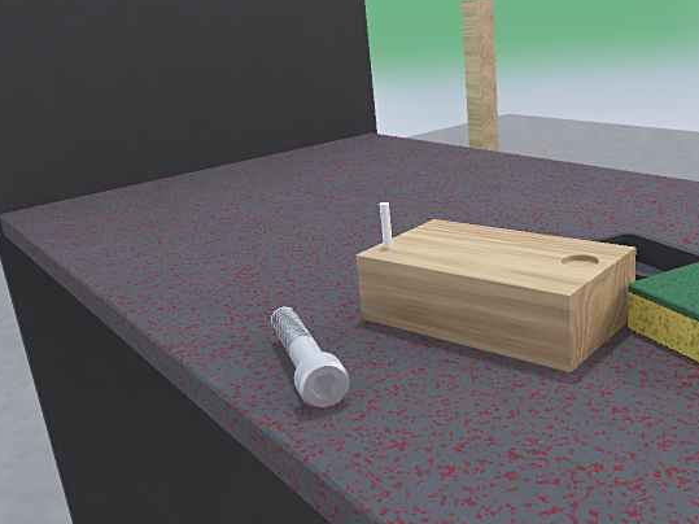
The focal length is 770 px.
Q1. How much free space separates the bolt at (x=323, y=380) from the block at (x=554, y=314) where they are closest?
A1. 5.1 centimeters

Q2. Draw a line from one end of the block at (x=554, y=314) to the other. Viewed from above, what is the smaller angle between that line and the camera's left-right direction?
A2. 42 degrees

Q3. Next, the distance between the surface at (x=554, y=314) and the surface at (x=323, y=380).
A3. 14.7 centimeters

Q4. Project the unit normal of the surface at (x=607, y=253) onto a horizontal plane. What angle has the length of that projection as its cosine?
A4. 90 degrees

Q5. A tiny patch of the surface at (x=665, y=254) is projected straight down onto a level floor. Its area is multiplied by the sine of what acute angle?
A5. 0 degrees

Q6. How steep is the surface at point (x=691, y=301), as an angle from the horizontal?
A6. 1 degree

